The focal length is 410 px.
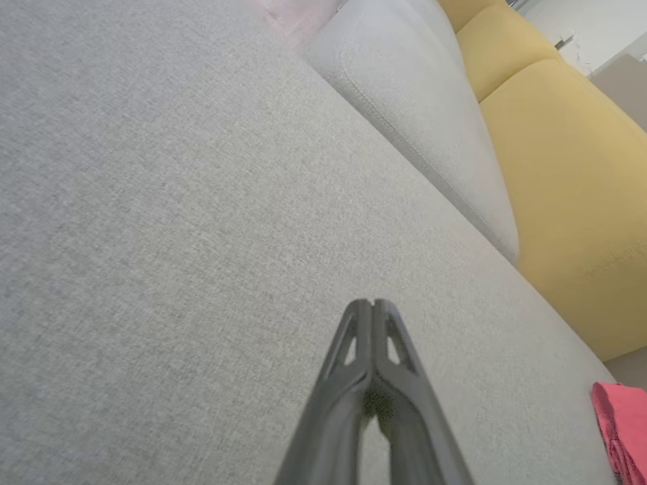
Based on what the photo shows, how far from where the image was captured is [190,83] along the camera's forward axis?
0.281 m

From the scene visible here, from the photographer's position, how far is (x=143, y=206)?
0.208m

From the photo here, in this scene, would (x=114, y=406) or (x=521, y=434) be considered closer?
(x=114, y=406)

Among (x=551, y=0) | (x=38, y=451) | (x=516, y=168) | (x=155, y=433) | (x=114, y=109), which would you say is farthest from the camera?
(x=551, y=0)

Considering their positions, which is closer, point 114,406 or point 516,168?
point 114,406

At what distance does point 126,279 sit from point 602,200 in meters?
0.893

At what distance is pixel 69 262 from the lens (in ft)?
0.573

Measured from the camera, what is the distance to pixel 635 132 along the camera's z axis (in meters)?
0.878

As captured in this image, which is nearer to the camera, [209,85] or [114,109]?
[114,109]

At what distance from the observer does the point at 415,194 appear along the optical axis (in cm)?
43.6

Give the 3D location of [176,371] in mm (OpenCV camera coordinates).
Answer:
(-62, 55, 181)

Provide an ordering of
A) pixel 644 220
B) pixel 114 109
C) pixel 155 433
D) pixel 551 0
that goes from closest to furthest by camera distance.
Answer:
pixel 155 433
pixel 114 109
pixel 644 220
pixel 551 0

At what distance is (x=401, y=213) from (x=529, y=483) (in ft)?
0.807

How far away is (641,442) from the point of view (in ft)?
1.352

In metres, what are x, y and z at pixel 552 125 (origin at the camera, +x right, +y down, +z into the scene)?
(0.645, -0.334, 1.091)

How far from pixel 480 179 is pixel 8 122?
2.460 feet

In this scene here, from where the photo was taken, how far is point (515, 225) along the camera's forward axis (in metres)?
0.864

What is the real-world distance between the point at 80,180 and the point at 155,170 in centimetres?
3.7

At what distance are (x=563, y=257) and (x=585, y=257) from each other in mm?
44

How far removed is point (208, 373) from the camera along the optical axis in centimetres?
18.9

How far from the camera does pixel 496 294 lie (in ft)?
1.413

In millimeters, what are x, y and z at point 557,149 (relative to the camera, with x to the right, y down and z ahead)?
(607, -245, 1003)

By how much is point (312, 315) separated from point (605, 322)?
2.644 ft
